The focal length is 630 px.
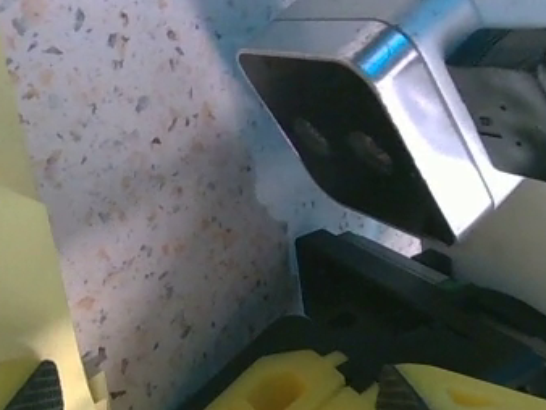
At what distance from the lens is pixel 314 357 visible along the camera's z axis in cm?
12.9

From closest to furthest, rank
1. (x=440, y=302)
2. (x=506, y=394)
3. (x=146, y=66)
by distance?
(x=506, y=394)
(x=146, y=66)
(x=440, y=302)

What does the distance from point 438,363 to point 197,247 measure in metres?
0.052

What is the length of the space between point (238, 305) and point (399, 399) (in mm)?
67

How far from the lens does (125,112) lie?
110mm

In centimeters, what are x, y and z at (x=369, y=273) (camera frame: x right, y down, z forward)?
(2.1, 1.5, 14.7)

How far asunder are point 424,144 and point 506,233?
0.042 m

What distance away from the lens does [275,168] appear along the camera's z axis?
0.156 meters

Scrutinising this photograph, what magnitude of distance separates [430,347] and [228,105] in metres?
0.063

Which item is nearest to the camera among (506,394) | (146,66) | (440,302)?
(506,394)

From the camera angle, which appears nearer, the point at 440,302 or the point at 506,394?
the point at 506,394

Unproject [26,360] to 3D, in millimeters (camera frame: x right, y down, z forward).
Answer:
(-35, 22, 87)

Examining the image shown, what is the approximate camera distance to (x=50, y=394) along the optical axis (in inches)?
3.63

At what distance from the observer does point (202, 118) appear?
0.424 ft

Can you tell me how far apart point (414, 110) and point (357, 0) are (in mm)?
24

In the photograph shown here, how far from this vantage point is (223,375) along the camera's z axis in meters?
0.136

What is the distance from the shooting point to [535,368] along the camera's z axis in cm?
11.2

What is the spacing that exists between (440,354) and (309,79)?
55 mm

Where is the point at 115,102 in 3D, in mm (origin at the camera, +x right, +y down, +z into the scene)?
(-28, -18, 107)

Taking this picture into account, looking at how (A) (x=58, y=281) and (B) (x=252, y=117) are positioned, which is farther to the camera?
(B) (x=252, y=117)

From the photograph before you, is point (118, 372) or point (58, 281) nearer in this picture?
point (58, 281)

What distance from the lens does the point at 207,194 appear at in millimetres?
134

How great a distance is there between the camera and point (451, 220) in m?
0.104
